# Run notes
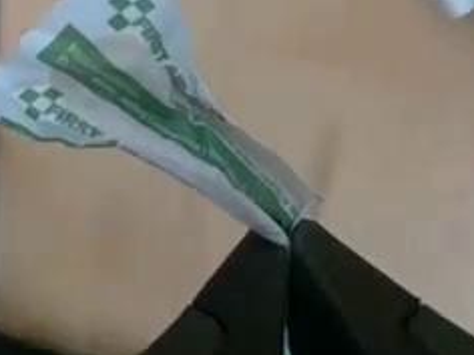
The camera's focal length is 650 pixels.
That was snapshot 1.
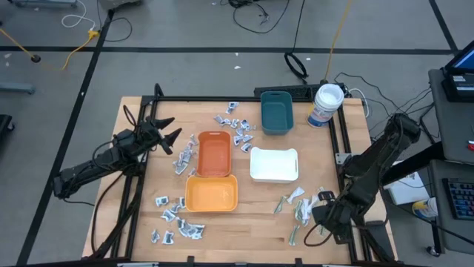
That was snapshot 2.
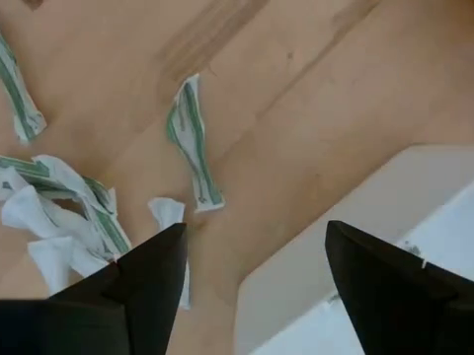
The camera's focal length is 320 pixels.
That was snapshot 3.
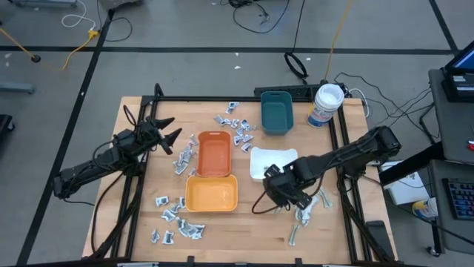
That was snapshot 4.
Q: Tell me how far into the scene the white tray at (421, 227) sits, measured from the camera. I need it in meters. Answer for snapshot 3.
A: about 0.141 m
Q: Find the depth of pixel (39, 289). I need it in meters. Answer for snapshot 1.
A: about 0.251 m
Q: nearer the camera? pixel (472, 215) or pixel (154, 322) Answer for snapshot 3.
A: pixel (154, 322)
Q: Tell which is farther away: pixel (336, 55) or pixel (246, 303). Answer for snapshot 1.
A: pixel (336, 55)
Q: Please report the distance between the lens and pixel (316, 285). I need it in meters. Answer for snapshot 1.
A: about 0.082 m
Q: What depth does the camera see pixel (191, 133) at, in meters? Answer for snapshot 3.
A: about 0.200 m
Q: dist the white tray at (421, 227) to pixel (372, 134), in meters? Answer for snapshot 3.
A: about 0.084 m
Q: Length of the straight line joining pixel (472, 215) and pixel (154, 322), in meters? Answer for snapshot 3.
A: about 0.238 m
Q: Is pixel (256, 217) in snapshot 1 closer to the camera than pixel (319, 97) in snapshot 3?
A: yes
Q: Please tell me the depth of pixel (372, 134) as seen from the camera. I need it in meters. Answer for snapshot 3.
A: about 0.208 m
